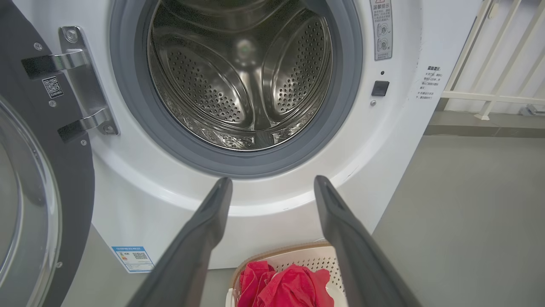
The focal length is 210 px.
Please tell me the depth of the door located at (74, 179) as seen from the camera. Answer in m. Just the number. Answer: 0.26
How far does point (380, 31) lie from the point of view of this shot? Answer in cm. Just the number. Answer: 28
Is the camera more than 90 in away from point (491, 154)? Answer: nope
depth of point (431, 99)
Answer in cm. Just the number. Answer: 33
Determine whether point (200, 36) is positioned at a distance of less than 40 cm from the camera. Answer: nope
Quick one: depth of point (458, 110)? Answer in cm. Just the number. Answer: 163
